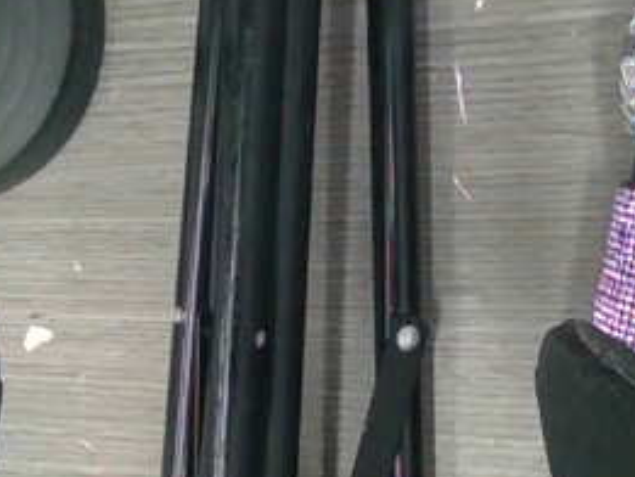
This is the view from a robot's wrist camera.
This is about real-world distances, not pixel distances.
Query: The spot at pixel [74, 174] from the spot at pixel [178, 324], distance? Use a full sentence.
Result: Measured point to point, the spot at pixel [74, 174] and the spot at pixel [178, 324] are 6.4cm apart.
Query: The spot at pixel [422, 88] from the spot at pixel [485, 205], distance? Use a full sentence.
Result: Measured point to point, the spot at pixel [422, 88] and the spot at pixel [485, 205] are 3.7cm apart.
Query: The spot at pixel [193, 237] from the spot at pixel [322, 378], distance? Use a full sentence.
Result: Measured point to point, the spot at pixel [193, 237] and the spot at pixel [322, 378] are 5.7cm apart.
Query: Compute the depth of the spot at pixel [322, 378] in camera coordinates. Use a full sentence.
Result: The estimated depth of the spot at pixel [322, 378] from the camera is 30.6cm.
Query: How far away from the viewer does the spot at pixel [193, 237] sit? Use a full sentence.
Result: The range from the camera to the spot at pixel [193, 237] is 28.8cm.
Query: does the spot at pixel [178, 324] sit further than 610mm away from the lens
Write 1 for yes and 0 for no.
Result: 0
